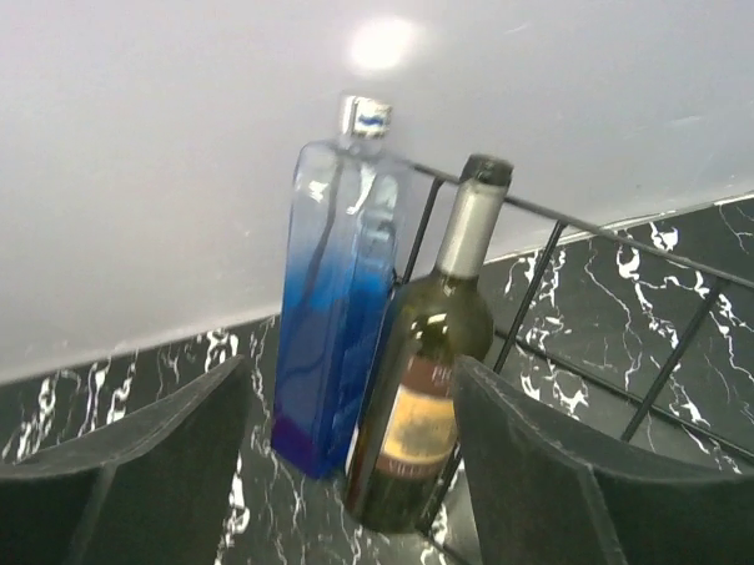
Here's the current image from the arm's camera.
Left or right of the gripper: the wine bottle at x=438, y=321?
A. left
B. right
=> B.
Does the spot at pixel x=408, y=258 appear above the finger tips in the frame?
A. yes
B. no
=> A.
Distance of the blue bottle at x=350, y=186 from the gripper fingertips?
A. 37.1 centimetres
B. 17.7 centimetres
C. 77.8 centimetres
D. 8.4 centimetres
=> B.
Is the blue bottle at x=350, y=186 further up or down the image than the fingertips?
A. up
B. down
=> A.
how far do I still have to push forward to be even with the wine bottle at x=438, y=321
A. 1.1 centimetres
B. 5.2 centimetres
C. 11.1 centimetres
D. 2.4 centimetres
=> C.
